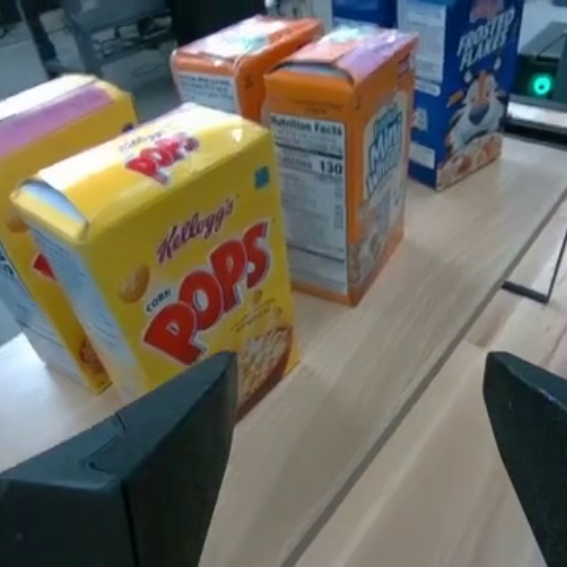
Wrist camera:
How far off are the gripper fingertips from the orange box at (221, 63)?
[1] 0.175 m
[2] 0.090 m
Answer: [1]
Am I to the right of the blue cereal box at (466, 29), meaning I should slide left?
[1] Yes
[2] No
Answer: [2]
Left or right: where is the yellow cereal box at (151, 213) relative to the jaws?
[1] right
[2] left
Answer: [2]
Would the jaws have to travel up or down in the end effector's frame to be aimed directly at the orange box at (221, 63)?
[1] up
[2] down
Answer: [1]
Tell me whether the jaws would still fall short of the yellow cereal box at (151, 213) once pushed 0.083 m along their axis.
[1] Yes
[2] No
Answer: [2]
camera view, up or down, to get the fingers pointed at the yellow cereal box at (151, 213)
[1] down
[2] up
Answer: [2]
